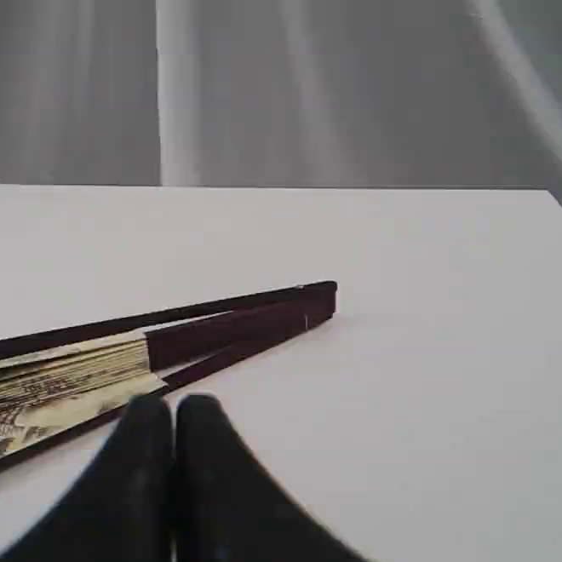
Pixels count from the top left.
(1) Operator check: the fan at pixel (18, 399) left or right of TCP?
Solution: Left.
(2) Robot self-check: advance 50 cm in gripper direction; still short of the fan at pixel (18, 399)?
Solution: No.
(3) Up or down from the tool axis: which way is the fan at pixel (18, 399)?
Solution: Down.
